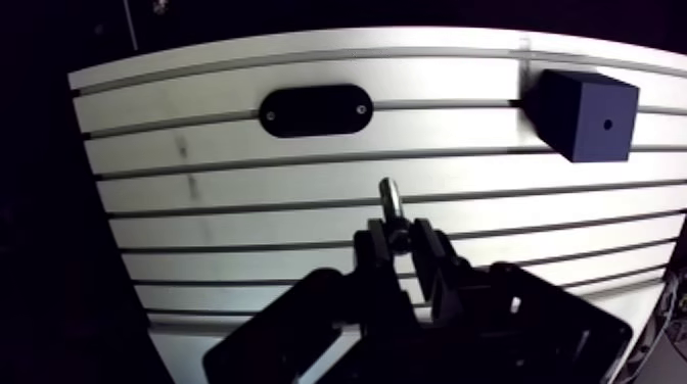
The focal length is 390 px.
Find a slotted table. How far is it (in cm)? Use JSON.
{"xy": [256, 204], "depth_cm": 41.1}
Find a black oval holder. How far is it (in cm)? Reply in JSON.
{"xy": [316, 110], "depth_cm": 34.7}
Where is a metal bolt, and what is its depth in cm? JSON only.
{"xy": [391, 201], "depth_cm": 19.0}
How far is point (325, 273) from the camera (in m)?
0.132
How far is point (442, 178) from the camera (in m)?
0.390
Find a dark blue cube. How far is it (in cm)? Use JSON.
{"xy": [585, 115], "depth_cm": 28.3}
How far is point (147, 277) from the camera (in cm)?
45.4
